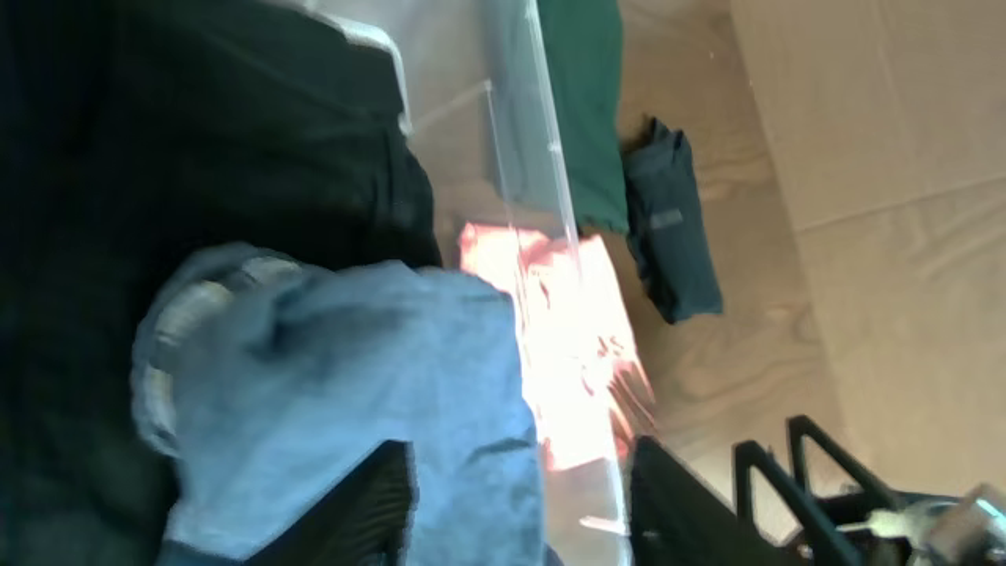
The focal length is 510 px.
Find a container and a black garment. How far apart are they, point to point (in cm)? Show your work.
Container: pixel (494, 32), depth ≈ 29.8 cm
Black garment: pixel (668, 244), depth ≈ 49.7 cm
Offset across the image ≈ 19.8 cm
Depth offset = 49.7 − 29.8 = 19.9 cm
Total distance = √(offset across the image² + depth offset²) = √(19.8² + 19.9²) = 28.1 cm
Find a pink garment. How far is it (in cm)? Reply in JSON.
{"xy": [582, 363], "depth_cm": 39.0}
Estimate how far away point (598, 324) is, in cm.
41.5
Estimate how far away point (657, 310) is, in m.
0.53
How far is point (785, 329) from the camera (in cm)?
71.3
